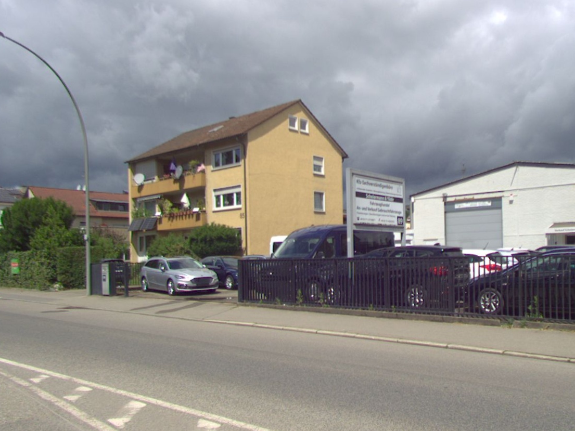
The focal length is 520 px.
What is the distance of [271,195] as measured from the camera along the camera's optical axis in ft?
117

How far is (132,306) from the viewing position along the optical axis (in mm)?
18080

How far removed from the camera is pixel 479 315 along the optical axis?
10.4 metres

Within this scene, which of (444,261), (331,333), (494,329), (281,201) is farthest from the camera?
(281,201)

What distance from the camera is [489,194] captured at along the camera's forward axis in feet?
103

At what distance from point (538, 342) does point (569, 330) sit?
1.28 meters

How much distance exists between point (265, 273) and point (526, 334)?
8053mm

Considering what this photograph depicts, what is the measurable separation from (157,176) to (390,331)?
34526 millimetres

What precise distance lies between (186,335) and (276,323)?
7.11 feet

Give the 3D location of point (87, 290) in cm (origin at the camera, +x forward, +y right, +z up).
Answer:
(2683, -981, -366)

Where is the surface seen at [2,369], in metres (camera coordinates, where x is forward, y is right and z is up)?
(7.50, -3.88, -2.06)

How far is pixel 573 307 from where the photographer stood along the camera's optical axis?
979 cm

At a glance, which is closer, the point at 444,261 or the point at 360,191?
the point at 444,261

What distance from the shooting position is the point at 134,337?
10484 millimetres

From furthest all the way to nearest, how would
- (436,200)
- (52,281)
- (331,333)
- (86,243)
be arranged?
(436,200)
(52,281)
(86,243)
(331,333)

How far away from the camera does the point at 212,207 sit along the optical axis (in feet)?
121

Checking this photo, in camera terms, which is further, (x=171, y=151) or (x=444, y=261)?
(x=171, y=151)

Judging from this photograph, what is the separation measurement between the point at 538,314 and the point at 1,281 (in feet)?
96.7

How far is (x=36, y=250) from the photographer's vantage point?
94.5 ft

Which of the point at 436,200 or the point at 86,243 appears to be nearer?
the point at 86,243

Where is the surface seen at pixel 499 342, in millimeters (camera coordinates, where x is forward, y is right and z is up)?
(8378, 3602, -2100)

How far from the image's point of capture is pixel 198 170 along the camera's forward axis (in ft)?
124

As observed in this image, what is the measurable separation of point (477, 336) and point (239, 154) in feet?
104
